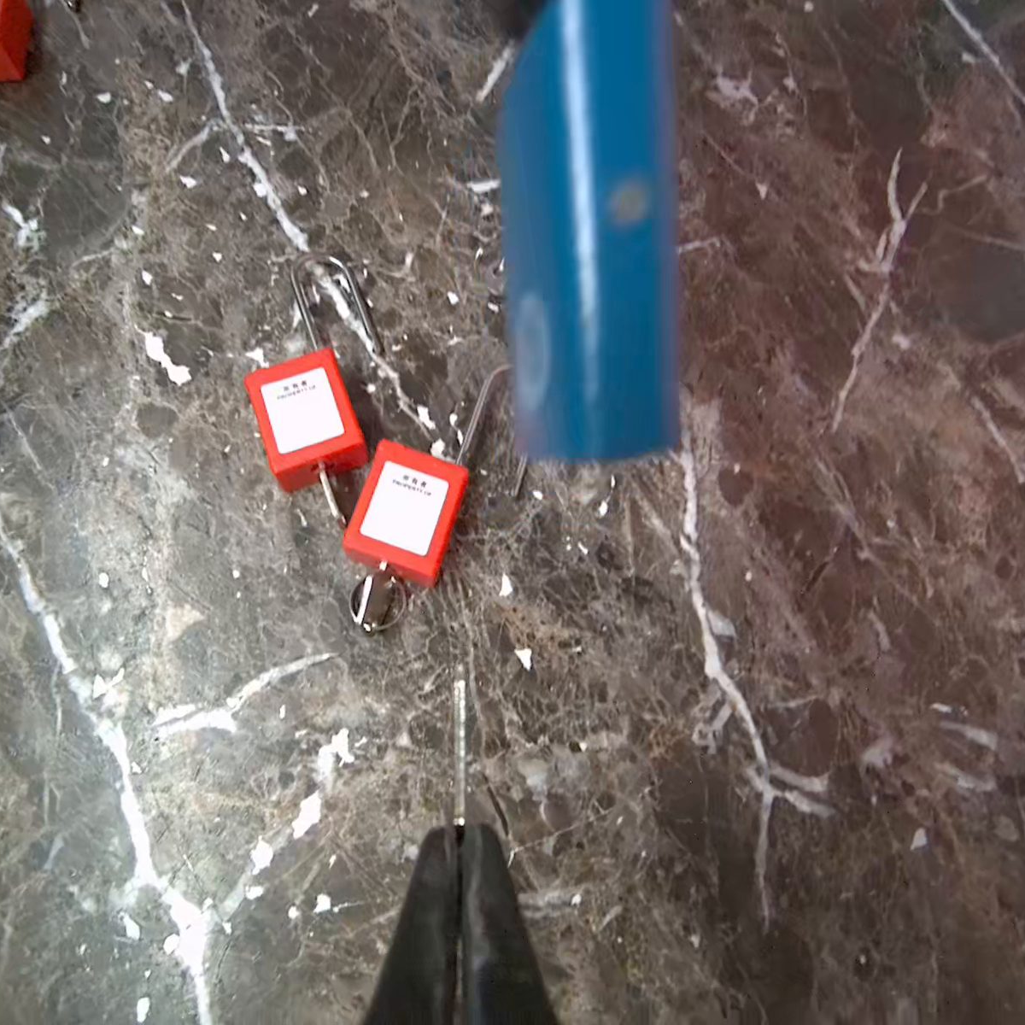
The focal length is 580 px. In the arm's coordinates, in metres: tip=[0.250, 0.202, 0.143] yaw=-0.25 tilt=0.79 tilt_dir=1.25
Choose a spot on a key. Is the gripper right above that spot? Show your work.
Key: pixel (459, 754)
Where the gripper would land: (422, 786)
Offset right in the image ≈ 0.014 m
Offset up in the image ≈ 0.011 m
Image right, in the arm's axes = (cos(yaw), sin(yaw)) = (cos(-0.25), sin(-0.25)) = (0.969, -0.247)
Image up, in the arm's axes = (-sin(yaw), cos(yaw)) = (0.247, 0.969)
Move = offset right × image right + offset up × image up = 0.014 × (0.969, -0.247) + 0.011 × (0.247, 0.969) = (0.016, 0.007) m
New position = tip + move = (0.250, 0.202) + (0.016, 0.007) = (0.266, 0.209) m
Distance to move = √(0.016² + 0.007²) = 0.017 m
Lined up (within 0.02 m)? 0.017 < 0.02, so yes
